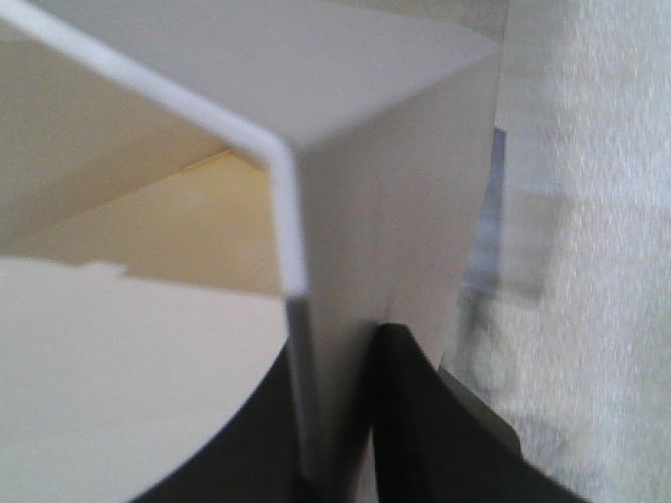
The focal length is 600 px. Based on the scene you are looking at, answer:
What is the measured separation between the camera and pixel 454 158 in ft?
0.540

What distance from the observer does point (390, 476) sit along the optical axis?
9.6 centimetres

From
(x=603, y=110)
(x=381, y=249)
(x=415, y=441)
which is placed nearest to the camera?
(x=415, y=441)

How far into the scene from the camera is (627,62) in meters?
0.615

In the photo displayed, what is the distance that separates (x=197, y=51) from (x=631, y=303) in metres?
0.662

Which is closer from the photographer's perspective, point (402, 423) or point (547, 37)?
point (402, 423)

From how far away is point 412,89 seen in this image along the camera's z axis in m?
0.108

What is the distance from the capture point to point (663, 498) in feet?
2.374

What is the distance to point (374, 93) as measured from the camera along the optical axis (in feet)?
0.319

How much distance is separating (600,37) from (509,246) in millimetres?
242

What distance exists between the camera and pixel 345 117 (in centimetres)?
8.2

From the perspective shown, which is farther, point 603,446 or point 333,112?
point 603,446

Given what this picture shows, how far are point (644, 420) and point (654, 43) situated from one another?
0.407 m

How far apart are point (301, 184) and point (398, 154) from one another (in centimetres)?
4.1

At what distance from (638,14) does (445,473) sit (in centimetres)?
66.6

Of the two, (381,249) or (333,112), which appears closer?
(333,112)

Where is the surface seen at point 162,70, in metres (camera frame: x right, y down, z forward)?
(-0.022, -0.023, 0.076)

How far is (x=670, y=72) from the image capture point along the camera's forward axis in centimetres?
60.7

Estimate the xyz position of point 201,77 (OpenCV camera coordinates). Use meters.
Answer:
(-0.018, -0.023, 0.079)

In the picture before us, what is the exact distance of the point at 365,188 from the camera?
0.093 m

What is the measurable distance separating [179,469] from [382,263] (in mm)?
54

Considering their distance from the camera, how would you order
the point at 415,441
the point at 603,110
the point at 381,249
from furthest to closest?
the point at 603,110 > the point at 381,249 > the point at 415,441

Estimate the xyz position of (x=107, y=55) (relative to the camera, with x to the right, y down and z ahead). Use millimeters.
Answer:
(-28, -24, 74)
